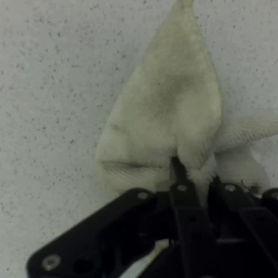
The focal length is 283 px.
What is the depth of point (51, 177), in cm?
24.0
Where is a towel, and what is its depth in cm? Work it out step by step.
Pixel: (165, 104)
Opposite edges: (102, 171), (217, 77)
Span in the image = sqrt((217 - 102)^2 + (171 - 77)^2) = 149 px
True span: about 8.8 cm
Depth = focal length * true span / span in the image = 283 * 8.8 / 149 = 16.7 cm
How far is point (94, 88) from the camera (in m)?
0.223
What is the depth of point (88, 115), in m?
0.229
